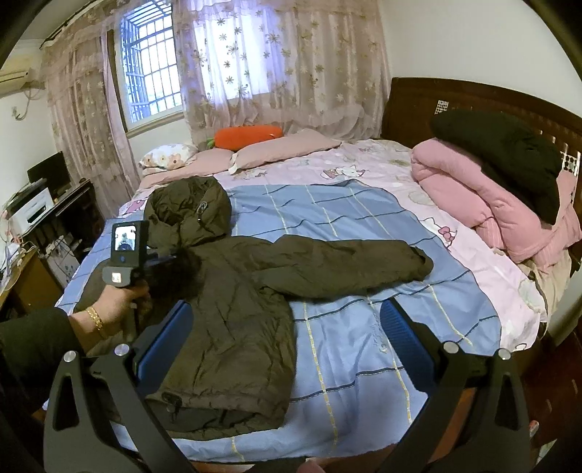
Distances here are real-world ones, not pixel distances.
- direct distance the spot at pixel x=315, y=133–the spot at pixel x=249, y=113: 52cm
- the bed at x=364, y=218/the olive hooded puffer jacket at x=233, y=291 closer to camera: the olive hooded puffer jacket
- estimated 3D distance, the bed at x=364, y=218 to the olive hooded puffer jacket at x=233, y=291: 46cm
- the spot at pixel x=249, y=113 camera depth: 147cm
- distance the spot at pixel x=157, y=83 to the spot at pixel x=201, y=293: 242cm
